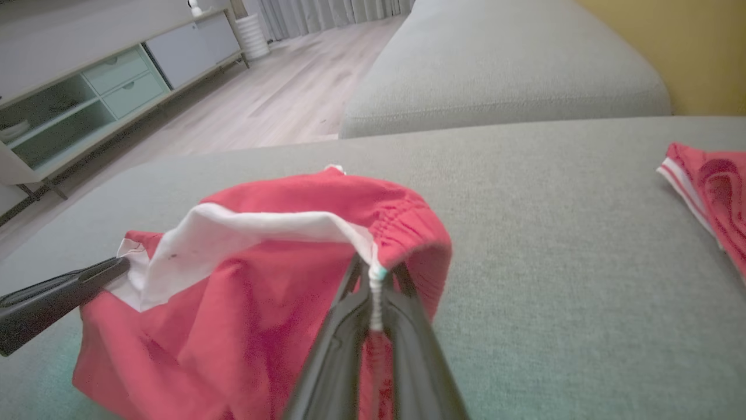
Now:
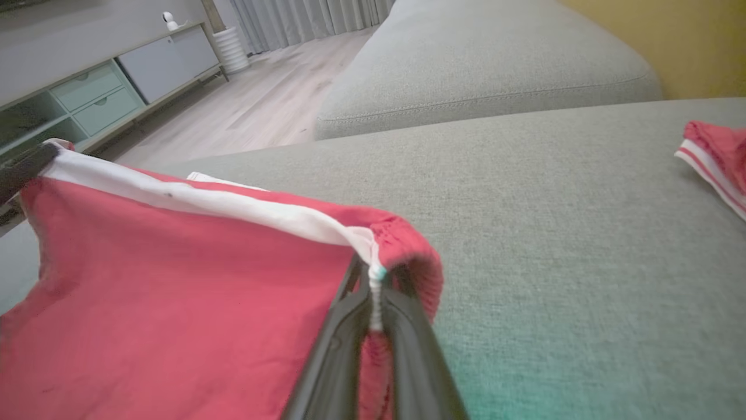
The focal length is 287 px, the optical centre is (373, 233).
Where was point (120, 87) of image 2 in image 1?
[146, 71]
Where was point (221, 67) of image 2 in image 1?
[242, 54]
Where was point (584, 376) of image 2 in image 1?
[562, 329]
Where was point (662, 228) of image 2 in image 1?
[636, 229]
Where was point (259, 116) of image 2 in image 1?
[279, 105]
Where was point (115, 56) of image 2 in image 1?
[143, 41]
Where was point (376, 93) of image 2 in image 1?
[401, 94]
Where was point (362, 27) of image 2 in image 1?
[383, 16]
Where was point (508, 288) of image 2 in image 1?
[511, 268]
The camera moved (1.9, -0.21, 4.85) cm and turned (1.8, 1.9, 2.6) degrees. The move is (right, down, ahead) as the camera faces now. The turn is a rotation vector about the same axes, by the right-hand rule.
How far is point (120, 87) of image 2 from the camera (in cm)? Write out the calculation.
Match in image 1: (146, 71)
Lens distortion: too large to triangulate
Depth ≈ 174.6 cm
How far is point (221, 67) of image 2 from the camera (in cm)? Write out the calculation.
Match in image 1: (242, 54)
Lens distortion: small
With the camera's turn undone = (242, 54) rotated by (-1.8, -1.9, -2.6) degrees = (225, 70)
Disparity in x = 225 − 221 = 4 px, too small to triangulate
Depth ≈ 258.1 cm
